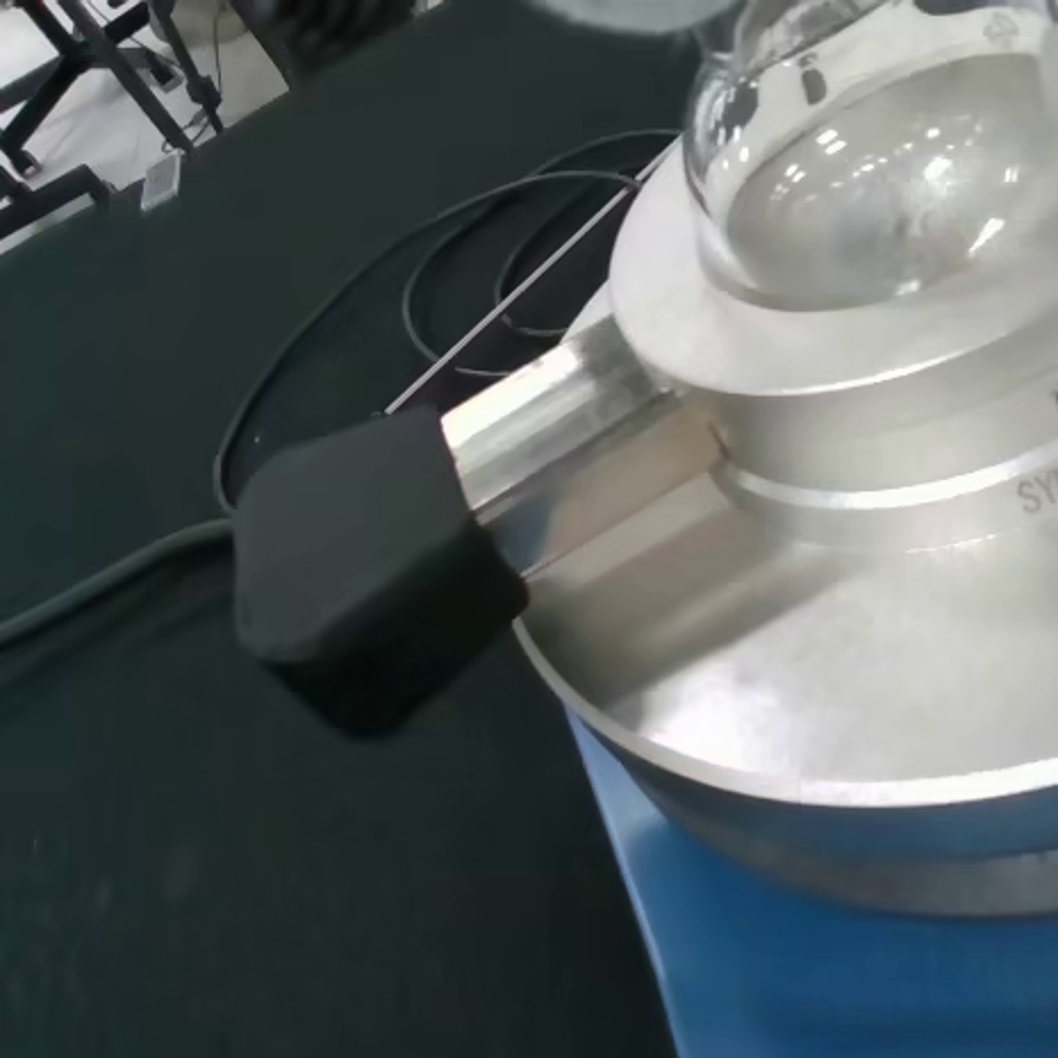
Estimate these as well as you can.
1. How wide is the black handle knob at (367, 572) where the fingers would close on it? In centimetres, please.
3.0 cm
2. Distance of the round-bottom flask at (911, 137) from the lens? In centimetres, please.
16.1 cm
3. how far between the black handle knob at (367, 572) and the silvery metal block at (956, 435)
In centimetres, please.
6.9 cm
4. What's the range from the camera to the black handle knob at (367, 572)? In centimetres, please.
16.2 cm
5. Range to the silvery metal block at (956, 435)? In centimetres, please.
15.0 cm
